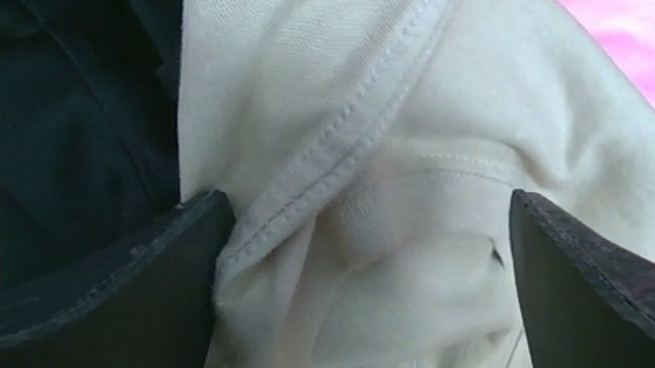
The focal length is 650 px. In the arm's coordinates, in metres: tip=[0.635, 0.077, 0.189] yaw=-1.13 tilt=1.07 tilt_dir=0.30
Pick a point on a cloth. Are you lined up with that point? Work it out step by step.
Cloth: at (384, 76)
Where the gripper would land, going straight down: (366, 204)
Gap right in the image ≈ -0.002 m
Gap up in the image ≈ 0.024 m
Image right, in the arm's axes = (cos(yaw), sin(yaw)) = (cos(-1.13), sin(-1.13)) = (0.427, -0.904)
Image up, in the arm's axes = (-sin(yaw), cos(yaw)) = (0.904, 0.427)
Move = gap right × image right + gap up × image up = -0.002 × (0.427, -0.904) + 0.024 × (0.904, 0.427) = (0.021, 0.012) m
Target = tip + move = (0.635, 0.077) + (0.021, 0.012) = (0.656, 0.089) m
Distance to move = √(0.021² + 0.012²) = 0.024 m
Lined up (within 0.02 m)? 0.024 ≥ 0.02, so no
